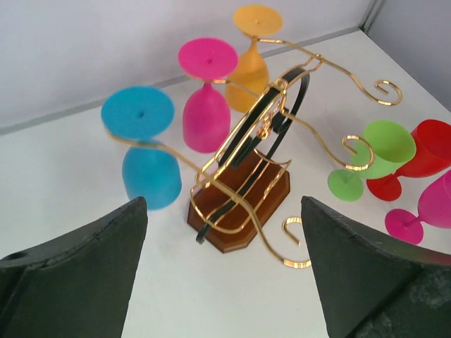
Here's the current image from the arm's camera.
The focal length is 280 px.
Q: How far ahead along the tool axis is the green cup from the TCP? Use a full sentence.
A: Projected onto the approach axis, the distance from the fingertips to the green cup comes to 24.9 cm.
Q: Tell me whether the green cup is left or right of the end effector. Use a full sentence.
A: With the gripper as reference, the green cup sits to the right.
